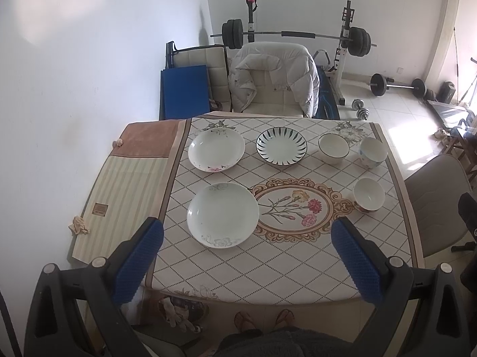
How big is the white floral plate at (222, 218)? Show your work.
Physical span ≈ 21.6 cm
Edge pixels: (186, 215), (259, 215)
Span in pixels = 259 − 186 = 73 px
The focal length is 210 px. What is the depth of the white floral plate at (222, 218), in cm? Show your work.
Distance = focal length × physical span ÷ span in pixels = 210 × 21.6 ÷ 73 = 62.1 cm
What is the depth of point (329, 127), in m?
0.804
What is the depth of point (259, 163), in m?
0.713
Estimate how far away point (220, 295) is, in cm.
45.2
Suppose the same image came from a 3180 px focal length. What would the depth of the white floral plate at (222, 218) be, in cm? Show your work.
Distance = focal length × physical span ÷ span in pixels = 3180 × 21.6 ÷ 73 = 940.9 cm
